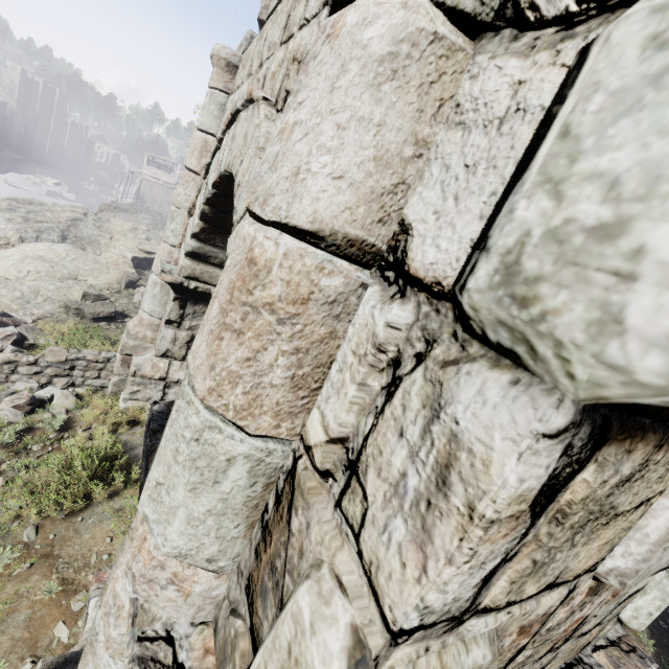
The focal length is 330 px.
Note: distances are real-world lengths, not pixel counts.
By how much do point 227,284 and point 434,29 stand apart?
875 mm

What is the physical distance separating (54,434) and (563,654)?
6398 mm

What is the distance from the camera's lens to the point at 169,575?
1.30m

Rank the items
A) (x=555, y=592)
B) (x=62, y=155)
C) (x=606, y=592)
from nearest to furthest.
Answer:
(x=555, y=592)
(x=606, y=592)
(x=62, y=155)

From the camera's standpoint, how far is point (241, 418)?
3.50ft

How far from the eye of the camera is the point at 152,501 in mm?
1286

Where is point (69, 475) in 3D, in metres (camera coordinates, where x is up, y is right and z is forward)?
(-1.73, -3.25, 4.11)

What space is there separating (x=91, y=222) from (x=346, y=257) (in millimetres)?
21563

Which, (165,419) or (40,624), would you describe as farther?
(40,624)

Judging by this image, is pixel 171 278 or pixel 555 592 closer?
pixel 555 592

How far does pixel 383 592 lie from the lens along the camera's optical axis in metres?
0.70

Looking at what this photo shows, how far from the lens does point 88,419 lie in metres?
5.36

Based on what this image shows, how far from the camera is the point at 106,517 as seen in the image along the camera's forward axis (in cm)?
400

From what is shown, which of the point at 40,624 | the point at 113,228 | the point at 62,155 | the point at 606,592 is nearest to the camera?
the point at 606,592

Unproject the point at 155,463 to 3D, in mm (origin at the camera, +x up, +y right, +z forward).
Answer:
(-496, -688, 1284)

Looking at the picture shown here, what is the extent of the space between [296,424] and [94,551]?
161 inches

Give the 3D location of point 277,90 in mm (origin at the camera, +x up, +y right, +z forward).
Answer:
(1873, -437, 2566)

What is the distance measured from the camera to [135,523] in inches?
56.7

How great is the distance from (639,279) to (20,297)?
41.2 ft

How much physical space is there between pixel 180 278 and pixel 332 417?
5057mm

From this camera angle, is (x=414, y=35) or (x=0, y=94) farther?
(x=0, y=94)

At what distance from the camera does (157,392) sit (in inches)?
234

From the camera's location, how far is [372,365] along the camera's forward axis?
35.2 inches
